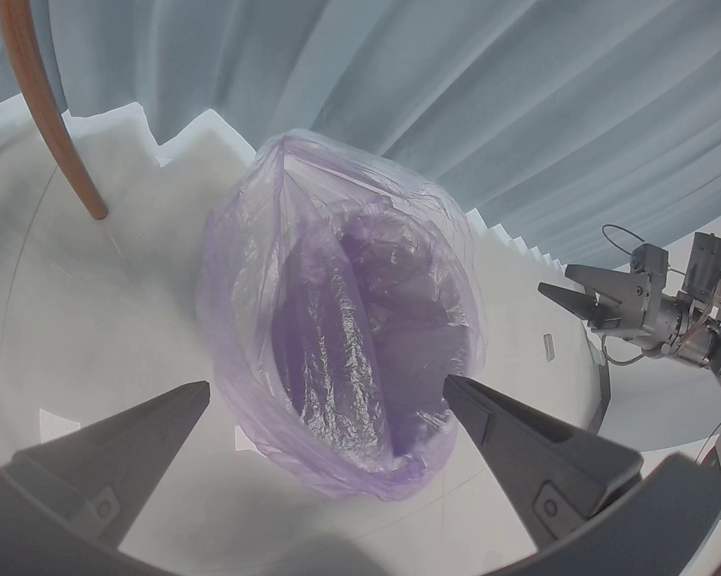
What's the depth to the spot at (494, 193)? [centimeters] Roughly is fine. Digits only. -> 61
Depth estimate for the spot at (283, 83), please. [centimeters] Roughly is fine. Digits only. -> 28
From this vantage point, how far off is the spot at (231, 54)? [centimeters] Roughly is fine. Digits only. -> 27
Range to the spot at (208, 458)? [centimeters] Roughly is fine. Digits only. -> 28
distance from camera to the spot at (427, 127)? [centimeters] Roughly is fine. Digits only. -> 45
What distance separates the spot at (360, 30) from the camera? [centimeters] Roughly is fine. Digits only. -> 26
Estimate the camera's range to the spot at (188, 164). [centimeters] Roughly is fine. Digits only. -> 35
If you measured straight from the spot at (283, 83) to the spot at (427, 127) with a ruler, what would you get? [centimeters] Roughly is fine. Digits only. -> 30
